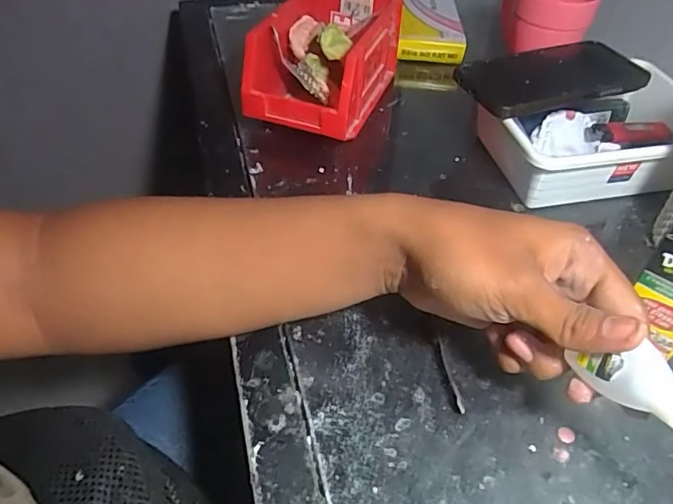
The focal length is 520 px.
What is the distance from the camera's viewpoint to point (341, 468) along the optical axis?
0.936 feet

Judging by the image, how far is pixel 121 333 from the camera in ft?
1.061

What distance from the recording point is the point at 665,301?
0.286m

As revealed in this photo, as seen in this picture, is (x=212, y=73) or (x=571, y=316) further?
(x=212, y=73)

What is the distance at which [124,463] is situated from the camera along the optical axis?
32.0 cm

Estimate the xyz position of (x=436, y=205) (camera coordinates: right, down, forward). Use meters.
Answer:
(0.054, -0.026, 0.277)

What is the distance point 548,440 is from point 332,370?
131mm

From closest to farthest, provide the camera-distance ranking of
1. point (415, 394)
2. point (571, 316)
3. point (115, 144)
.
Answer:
point (571, 316)
point (415, 394)
point (115, 144)

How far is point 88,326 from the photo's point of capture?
0.323m

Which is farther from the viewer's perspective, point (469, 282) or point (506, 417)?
point (506, 417)

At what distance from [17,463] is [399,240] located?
0.258m

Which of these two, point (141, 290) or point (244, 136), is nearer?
point (141, 290)

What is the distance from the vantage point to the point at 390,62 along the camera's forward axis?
543 mm

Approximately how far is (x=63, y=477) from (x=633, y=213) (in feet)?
1.483

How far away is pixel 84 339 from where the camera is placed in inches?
12.98

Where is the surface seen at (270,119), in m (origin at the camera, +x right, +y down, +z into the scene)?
(-0.059, -0.120, 0.468)

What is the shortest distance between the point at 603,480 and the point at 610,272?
117 millimetres

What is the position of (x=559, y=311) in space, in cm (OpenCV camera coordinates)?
(10.5, 2.8, 24.2)

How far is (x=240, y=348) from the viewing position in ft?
1.107

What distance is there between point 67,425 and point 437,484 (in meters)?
0.229

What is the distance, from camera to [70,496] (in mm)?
304

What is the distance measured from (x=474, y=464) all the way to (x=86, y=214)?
27.4 centimetres

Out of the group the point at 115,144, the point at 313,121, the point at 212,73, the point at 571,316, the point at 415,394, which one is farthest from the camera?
the point at 115,144
